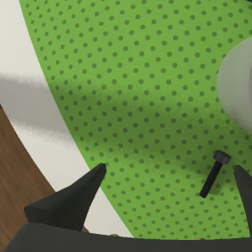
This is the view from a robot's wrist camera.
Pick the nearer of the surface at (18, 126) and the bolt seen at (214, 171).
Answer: The bolt seen at (214, 171).
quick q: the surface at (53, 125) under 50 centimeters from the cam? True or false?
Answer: True.
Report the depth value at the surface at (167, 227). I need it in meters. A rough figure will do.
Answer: 0.22 meters.
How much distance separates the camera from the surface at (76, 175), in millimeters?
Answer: 235 millimeters.
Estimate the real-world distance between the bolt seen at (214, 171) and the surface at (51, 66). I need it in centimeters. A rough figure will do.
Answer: 18 centimeters.
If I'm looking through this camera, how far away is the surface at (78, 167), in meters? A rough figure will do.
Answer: 0.23 meters.
